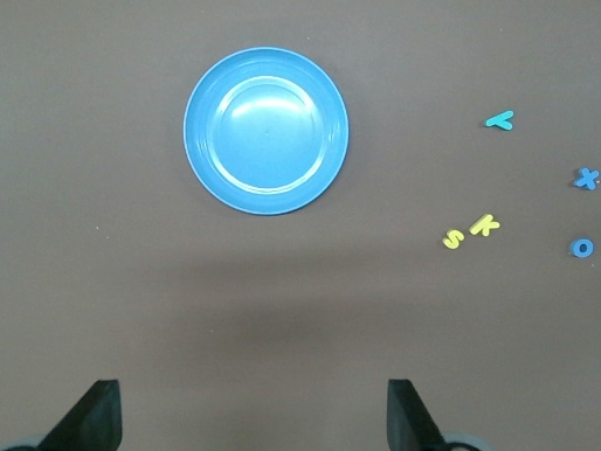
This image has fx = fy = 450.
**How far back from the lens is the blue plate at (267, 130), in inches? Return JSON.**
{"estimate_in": 21.9}

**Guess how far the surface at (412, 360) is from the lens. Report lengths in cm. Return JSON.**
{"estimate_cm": 61.2}

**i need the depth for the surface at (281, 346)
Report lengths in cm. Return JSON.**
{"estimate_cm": 60.6}

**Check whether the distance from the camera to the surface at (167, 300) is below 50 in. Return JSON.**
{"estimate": true}

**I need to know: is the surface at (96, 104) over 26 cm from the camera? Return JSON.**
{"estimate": true}

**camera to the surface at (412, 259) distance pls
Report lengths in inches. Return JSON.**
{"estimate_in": 23.3}

